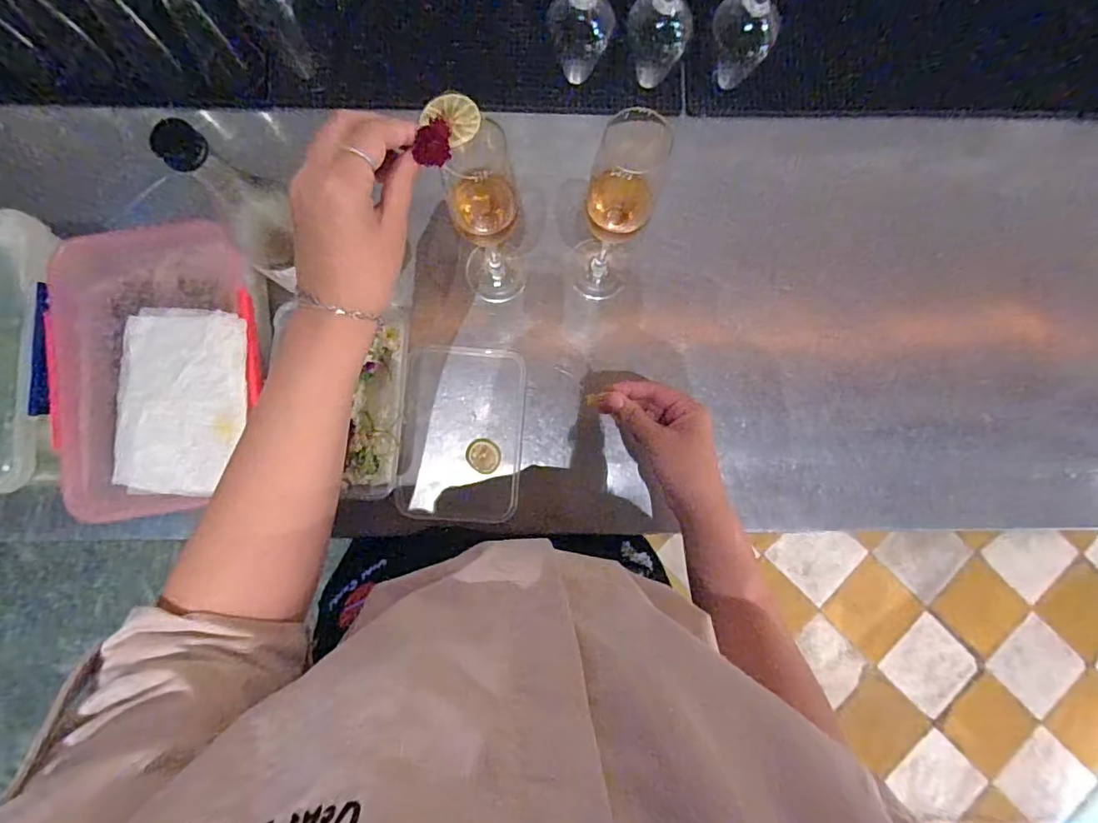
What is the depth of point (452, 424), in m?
0.541
